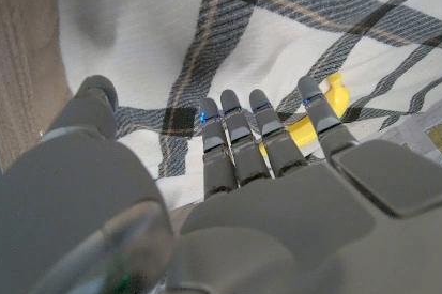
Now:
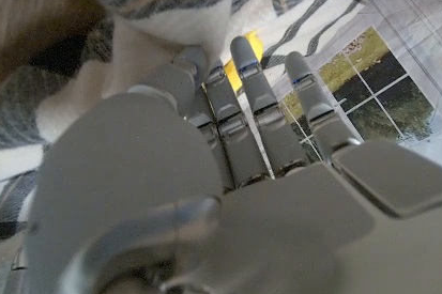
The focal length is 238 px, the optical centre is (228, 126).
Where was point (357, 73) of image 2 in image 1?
out of view
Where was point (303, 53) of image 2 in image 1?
[403, 110]
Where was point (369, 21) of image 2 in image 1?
out of view
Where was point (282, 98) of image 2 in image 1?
hidden
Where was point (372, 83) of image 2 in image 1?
out of view
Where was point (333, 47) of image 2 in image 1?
out of view
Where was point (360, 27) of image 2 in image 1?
out of view
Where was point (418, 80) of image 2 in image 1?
out of view
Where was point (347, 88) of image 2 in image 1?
out of view
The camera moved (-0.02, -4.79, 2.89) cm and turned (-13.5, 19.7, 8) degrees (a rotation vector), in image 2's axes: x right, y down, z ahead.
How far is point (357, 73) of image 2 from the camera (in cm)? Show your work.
Same point in image 1: out of view, so can't triangulate
Depth by eye ≈ 56.9 cm
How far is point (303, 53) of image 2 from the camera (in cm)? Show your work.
Same point in image 1: (403, 110)
Lens distortion: small, but non-square pixels can throw off triangulation
Depth by eye ≈ 52.3 cm
